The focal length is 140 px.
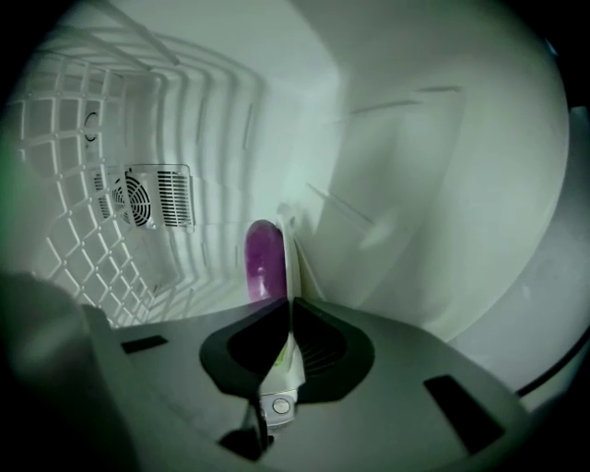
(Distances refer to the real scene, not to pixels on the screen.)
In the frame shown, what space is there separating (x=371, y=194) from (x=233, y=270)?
0.273 metres

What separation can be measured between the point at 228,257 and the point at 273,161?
0.185m

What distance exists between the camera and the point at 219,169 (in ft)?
0.538

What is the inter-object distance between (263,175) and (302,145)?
6.7 cm

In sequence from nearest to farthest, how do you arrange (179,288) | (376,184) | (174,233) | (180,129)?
(376,184) → (180,129) → (174,233) → (179,288)

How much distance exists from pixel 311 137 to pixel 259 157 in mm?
71

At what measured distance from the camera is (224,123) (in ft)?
0.438

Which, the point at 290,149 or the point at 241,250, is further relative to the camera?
the point at 241,250

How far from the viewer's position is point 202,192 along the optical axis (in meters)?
0.174

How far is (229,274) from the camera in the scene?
10.50 inches

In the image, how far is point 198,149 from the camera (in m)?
0.142

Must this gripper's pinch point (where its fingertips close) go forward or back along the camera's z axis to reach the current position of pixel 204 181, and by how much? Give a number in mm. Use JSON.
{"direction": "forward", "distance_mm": 60}

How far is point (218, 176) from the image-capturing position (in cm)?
16.8

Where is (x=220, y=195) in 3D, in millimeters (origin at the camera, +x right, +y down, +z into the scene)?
(-105, -54, 184)

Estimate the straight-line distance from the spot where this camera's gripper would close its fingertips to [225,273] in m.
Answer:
0.208

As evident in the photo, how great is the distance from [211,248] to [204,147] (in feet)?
0.537

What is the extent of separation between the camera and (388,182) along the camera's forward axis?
0.197 feet

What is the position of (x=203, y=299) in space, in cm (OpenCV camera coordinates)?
(-17.8, 13.0, 23.1)

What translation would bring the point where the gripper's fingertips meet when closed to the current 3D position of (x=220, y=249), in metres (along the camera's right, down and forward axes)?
(-0.124, -0.024, 0.126)

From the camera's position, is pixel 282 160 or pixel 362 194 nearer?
pixel 362 194

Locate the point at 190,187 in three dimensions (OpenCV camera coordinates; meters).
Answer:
(-0.146, -0.064, 0.165)

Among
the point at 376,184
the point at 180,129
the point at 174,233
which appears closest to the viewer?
the point at 376,184

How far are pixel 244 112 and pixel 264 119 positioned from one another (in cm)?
2.5

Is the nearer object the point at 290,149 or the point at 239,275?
the point at 290,149

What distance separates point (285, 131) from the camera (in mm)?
154

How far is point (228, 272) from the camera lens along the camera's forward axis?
26.4 cm

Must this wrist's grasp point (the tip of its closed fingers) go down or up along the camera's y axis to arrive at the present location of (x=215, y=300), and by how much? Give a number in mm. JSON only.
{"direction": "down", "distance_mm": 80}
